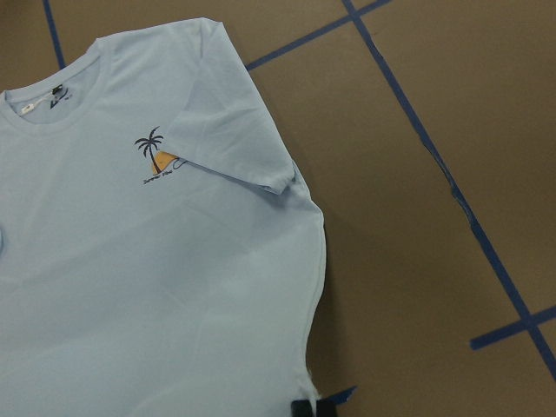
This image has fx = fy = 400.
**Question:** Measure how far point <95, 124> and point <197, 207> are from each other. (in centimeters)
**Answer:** 20.0 cm.

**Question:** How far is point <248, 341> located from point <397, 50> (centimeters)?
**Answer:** 37.9 cm.

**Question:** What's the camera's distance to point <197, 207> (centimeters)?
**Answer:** 48.5 cm.

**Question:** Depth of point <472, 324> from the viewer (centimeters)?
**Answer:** 39.4 cm.

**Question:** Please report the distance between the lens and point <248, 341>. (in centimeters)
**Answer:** 43.1 cm.

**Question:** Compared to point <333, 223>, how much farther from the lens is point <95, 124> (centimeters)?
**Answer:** 10.1 cm.

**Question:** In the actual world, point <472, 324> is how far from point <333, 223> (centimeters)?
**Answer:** 17.0 cm.

